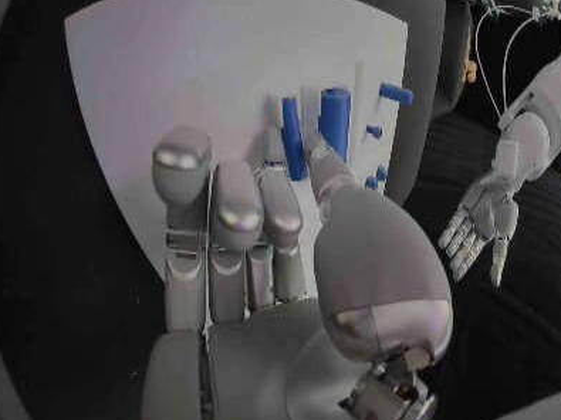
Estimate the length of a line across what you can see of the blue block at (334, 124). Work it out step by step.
Actual size: about 2.5 cm
Opposite edges: (318, 124), (348, 124)
Size in the image = 348 - 318 = 30 px
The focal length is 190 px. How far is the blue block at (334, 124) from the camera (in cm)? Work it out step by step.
Distance = focal length * actual size / size in the image = 190 * 2.5 / 30 = 15.8 cm
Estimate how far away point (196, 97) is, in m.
0.101
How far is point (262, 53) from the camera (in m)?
0.119
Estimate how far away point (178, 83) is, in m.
0.090
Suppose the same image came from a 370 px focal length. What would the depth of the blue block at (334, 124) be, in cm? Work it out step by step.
Distance = focal length * actual size / size in the image = 370 * 2.5 / 30 = 30.8 cm
